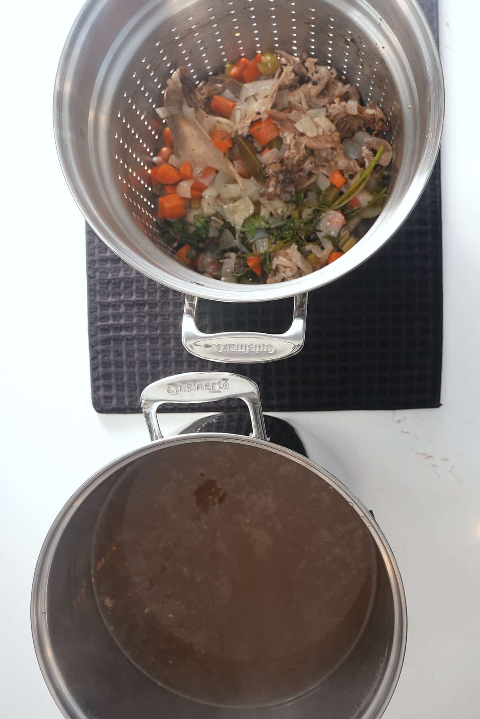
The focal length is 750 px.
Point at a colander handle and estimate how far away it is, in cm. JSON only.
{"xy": [243, 340], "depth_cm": 53.0}
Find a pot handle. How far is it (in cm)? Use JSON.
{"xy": [202, 393], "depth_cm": 49.7}
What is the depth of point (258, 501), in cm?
54.7
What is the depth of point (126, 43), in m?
0.553
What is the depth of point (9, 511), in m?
0.702
